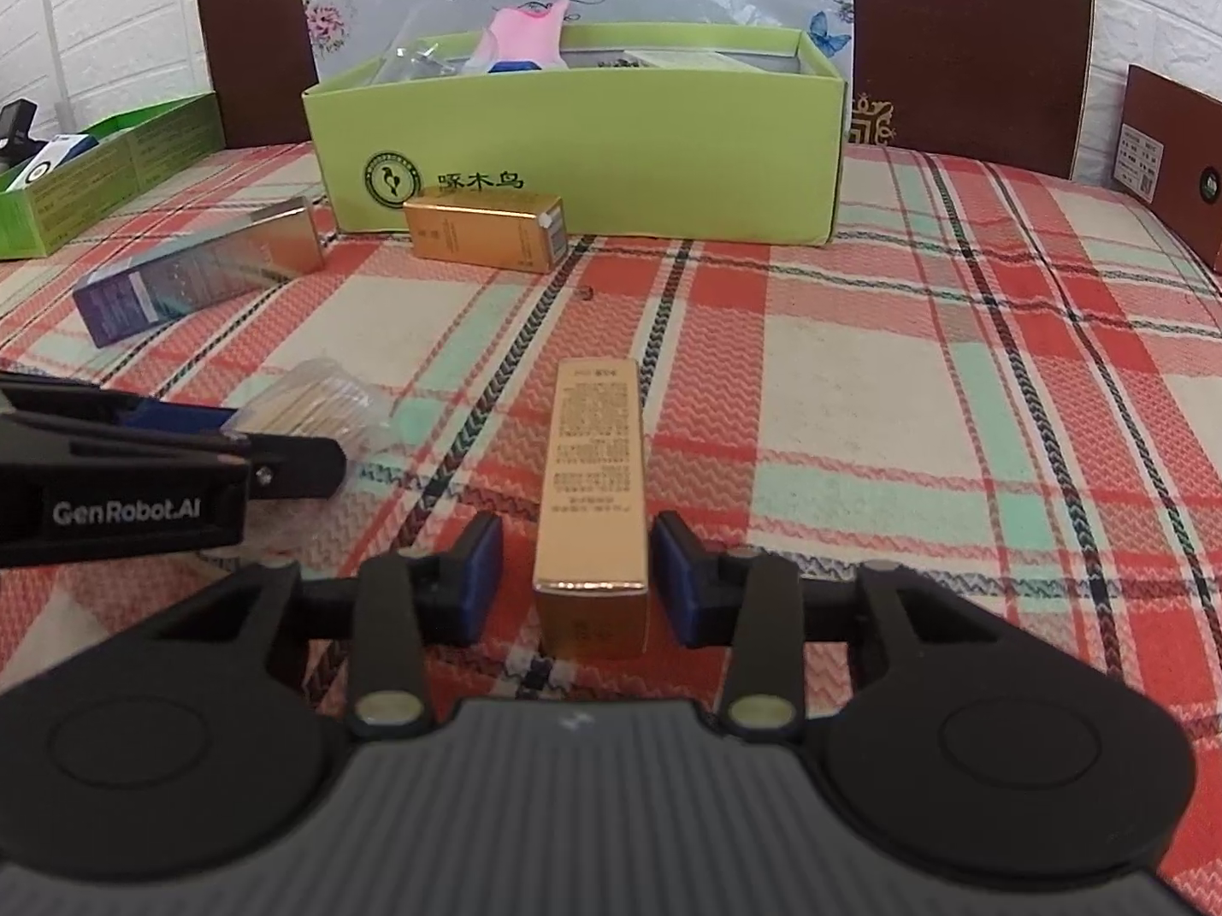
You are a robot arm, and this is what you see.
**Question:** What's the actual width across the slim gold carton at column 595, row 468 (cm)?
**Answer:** 2.1

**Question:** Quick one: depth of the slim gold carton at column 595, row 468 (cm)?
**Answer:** 13.5

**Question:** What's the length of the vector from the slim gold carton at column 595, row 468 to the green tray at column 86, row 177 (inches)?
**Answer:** 22.5

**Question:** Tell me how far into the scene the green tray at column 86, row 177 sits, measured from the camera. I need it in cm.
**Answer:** 43.3

